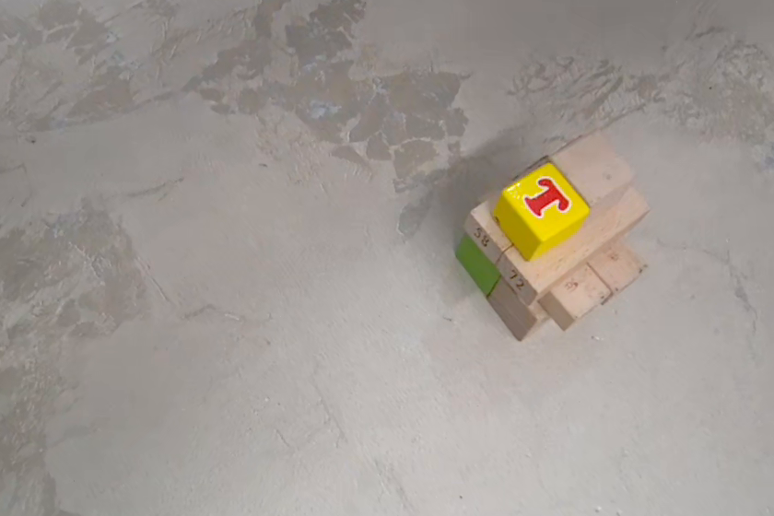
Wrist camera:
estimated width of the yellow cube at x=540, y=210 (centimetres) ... 3.6
